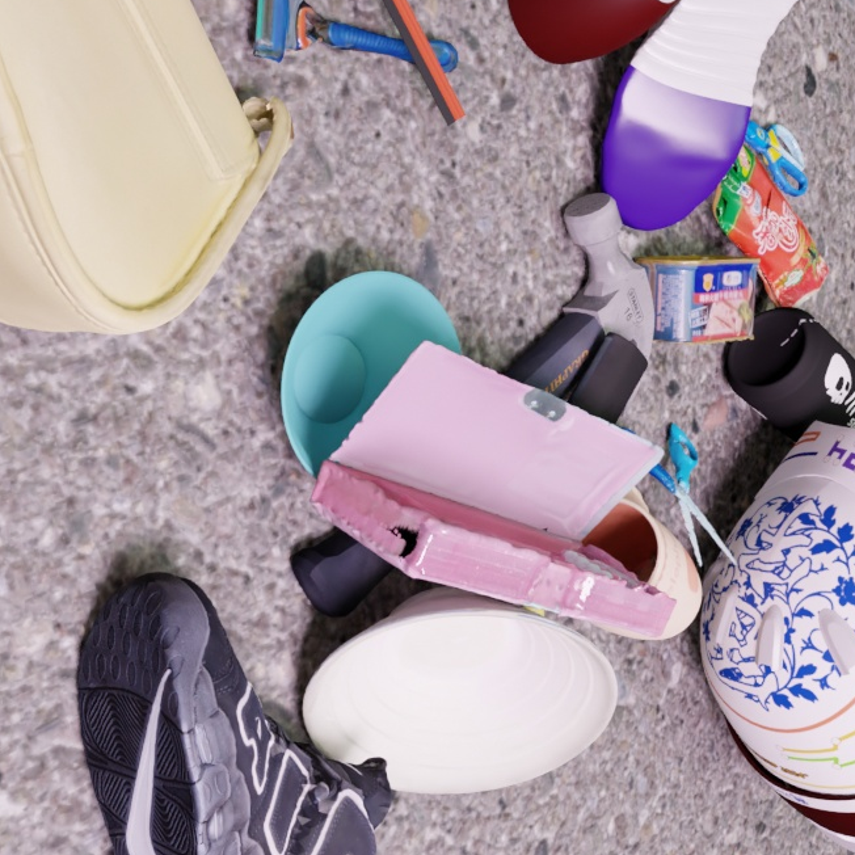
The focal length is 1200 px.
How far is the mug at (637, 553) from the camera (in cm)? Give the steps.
Endpoints: (634, 488), (634, 638)
Actual span ≈ 10.2 cm
Apparent span = 638 − 488 = 150 px
Depth = focal length × actual span / apparent span = 1200 × 10.2 / 150 = 81.6 cm
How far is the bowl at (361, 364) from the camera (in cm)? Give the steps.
Endpoints: (287, 436), (441, 303)
Actual span ≈ 11.1 cm
Apparent span = √((441 − 287)² + (436 − 303)²) = 203 px
Depth = focal length × actual span / apparent span = 1200 × 11.1 / 203 = 65.6 cm
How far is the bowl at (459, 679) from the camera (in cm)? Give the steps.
Endpoints: (303, 695), (617, 695)
Actual span ≈ 18.2 cm
Apparent span = 617 − 303 = 314 px
Depth = focal length × actual span / apparent span = 1200 × 18.2 / 314 = 69.6 cm
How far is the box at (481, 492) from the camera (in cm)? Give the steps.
Endpoints: (333, 452), (694, 612)
Actual span ≈ 21.8 cm
Apparent span = √((694 − 333)² + (612 − 452)²) = 395 px
Depth = focal length × actual span / apparent span = 1200 × 21.8 / 395 = 66.2 cm
